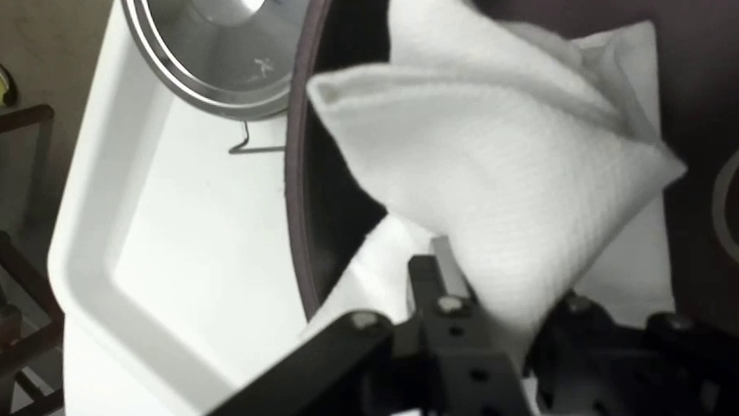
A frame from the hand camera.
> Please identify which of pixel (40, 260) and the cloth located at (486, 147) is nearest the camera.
the cloth located at (486, 147)
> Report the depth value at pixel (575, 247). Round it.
13 centimetres
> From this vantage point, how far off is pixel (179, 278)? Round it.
32 centimetres
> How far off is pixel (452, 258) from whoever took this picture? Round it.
15 centimetres
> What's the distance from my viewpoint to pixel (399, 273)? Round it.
17 centimetres
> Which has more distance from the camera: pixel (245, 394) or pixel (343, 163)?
pixel (343, 163)
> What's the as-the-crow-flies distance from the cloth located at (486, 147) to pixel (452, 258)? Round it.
3 centimetres
